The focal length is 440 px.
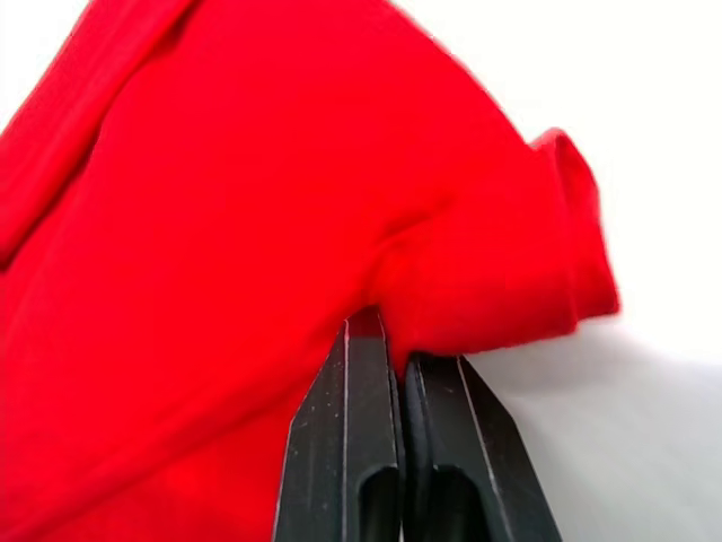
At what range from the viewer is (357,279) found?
9.3cm

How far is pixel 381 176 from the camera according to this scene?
0.09 metres

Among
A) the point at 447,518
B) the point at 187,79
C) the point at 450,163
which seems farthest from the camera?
the point at 187,79

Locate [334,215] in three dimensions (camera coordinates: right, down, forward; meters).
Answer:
(-0.006, -0.012, 0.100)

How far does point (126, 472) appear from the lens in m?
0.12

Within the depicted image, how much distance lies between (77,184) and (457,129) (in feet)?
0.45

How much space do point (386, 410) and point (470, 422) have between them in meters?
0.01

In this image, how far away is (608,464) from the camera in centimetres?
7.9

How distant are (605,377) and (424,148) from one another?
0.06m

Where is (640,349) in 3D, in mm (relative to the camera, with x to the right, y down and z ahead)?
(50, 15, 78)

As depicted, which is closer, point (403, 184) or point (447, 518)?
point (447, 518)

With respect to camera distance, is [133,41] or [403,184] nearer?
[403,184]

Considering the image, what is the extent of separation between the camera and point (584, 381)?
0.267 feet

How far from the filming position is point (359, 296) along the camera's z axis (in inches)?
3.58

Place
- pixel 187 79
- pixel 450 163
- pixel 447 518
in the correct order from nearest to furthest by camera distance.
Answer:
1. pixel 447 518
2. pixel 450 163
3. pixel 187 79

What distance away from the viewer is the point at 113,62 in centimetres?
14.4

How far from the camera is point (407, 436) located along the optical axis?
6.4 cm

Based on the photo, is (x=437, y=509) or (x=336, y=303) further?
(x=336, y=303)

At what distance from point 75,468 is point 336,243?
0.339 ft

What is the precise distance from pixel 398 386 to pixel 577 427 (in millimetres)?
38

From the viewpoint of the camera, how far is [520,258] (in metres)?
0.07

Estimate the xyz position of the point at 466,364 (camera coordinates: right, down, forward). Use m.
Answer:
(0.016, 0.015, 0.067)

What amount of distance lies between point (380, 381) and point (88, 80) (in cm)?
15.1
